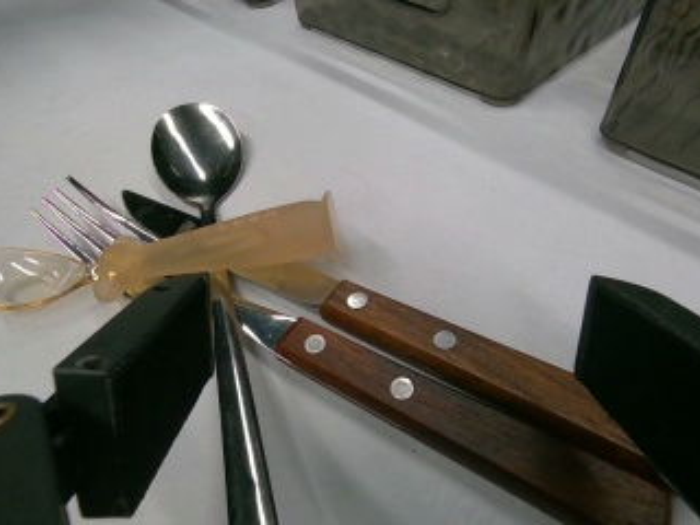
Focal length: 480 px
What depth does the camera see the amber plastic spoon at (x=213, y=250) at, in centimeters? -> 14.8
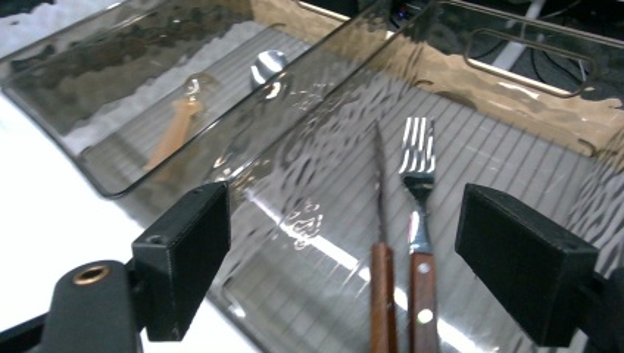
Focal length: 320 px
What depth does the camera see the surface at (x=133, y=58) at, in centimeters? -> 30.0
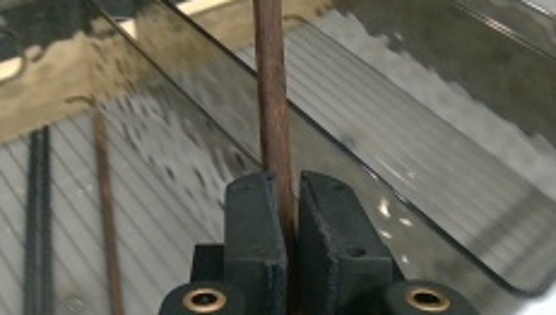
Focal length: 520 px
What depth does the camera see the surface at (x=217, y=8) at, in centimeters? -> 36.2
